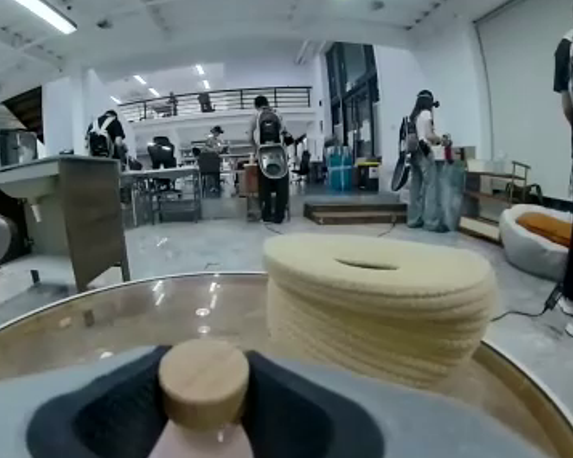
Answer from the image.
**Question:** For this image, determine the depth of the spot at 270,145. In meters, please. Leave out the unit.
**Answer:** 2.95

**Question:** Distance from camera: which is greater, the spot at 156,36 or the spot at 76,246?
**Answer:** spot at 156,36

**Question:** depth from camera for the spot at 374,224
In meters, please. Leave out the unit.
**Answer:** 3.41

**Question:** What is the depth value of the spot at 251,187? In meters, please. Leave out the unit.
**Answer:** 3.68

